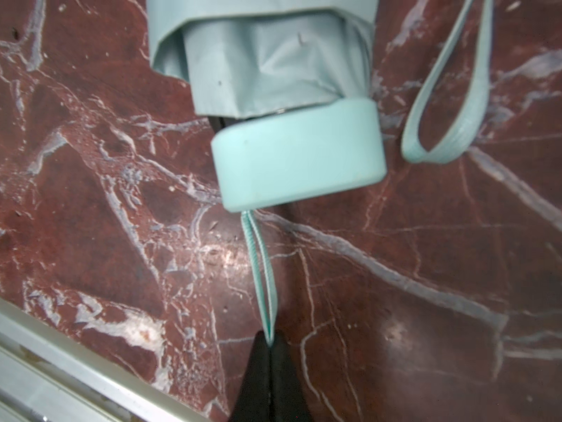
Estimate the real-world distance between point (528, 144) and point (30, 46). 228 mm
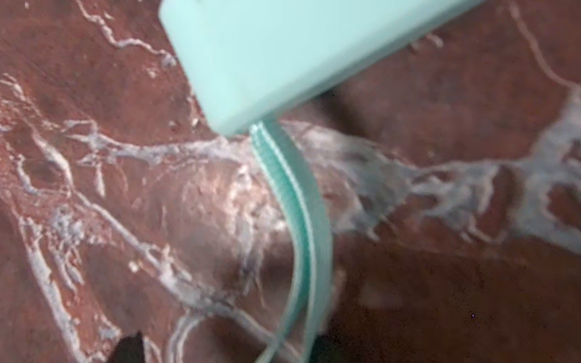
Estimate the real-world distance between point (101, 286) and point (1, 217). 39 mm
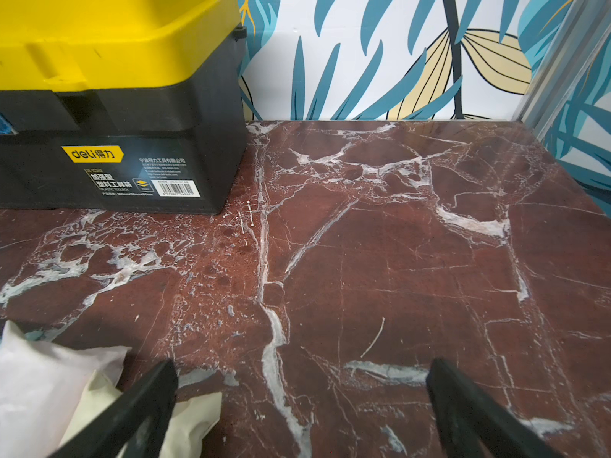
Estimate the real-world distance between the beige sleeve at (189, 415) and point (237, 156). 246 mm
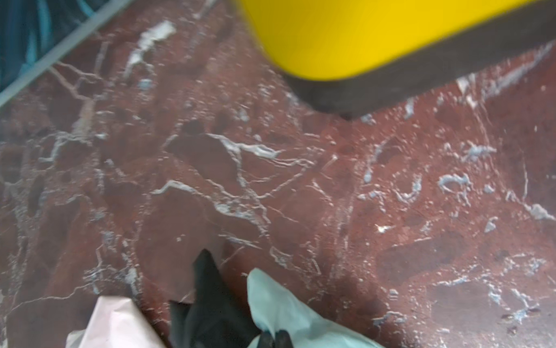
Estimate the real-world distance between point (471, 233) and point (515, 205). 27 mm
